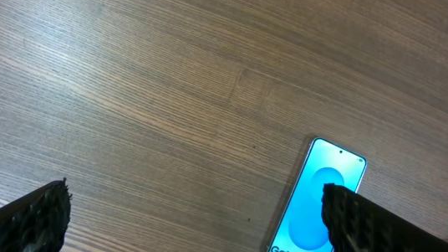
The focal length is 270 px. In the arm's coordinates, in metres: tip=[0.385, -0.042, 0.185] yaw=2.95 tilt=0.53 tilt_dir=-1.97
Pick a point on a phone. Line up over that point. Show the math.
Phone: at (333, 165)
Spot straight below the gripper: (178, 144)
Gap right in the picture ~ 0.174 m
Gap up in the picture ~ -0.023 m
Picture right, in the arm's axes = (cos(yaw), sin(yaw)) = (cos(2.95), sin(2.95)) = (-0.982, 0.190)
Picture up, in the arm's axes = (-sin(yaw), cos(yaw)) = (-0.190, -0.982)
Move = gap right * picture right + gap up * picture up = 0.174 * (-0.982, 0.190) + (-0.023) * (-0.190, -0.982) = (-0.166, 0.056) m
Target = tip + move = (0.385, -0.042) + (-0.166, 0.056) = (0.219, 0.014) m
Distance to move = sqrt((-0.166)**2 + 0.056**2) = 0.175 m
Lined up to begin with (within 0.02 m)? 0.175 >= 0.02, so no
